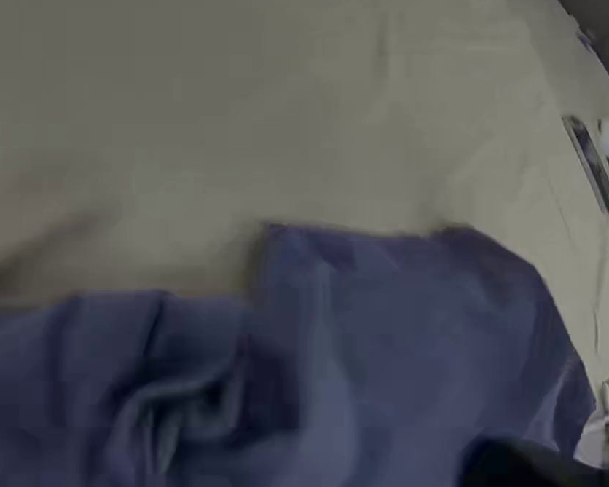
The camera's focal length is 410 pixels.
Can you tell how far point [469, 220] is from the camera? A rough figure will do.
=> About 29 cm
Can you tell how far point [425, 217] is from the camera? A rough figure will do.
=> About 27 cm
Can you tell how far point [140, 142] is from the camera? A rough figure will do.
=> About 19 cm
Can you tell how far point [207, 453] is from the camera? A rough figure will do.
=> About 15 cm
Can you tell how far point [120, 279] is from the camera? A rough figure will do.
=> About 16 cm
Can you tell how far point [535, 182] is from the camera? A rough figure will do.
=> About 37 cm
